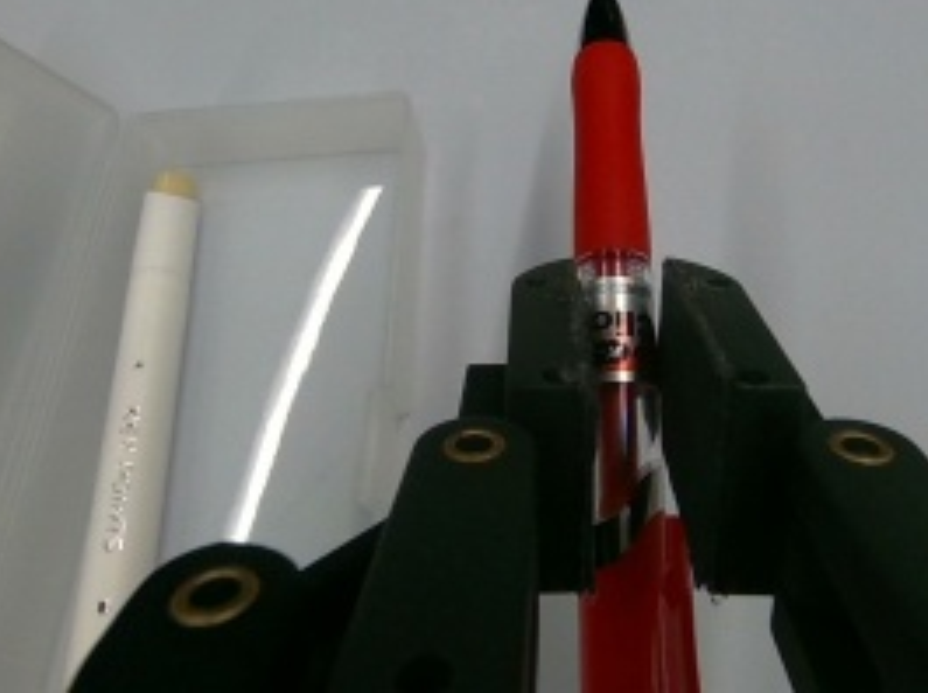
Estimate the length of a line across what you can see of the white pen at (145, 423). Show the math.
True size: about 1.3 cm
Opposite edges: (109, 418), (171, 428)
Apparent size = sqrt((171 - 109)^2 + (428 - 418)^2) = 63 px
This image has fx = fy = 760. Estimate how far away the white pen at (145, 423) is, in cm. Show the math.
Distance = focal length * true size / apparent size = 760 * 1.3 / 63 = 15.7 cm
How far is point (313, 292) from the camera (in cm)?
18.0
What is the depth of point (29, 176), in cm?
16.6
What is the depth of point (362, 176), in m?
0.20
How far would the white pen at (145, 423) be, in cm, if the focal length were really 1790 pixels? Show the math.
Distance = focal length * true size / apparent size = 1790 * 1.3 / 63 = 36.9 cm
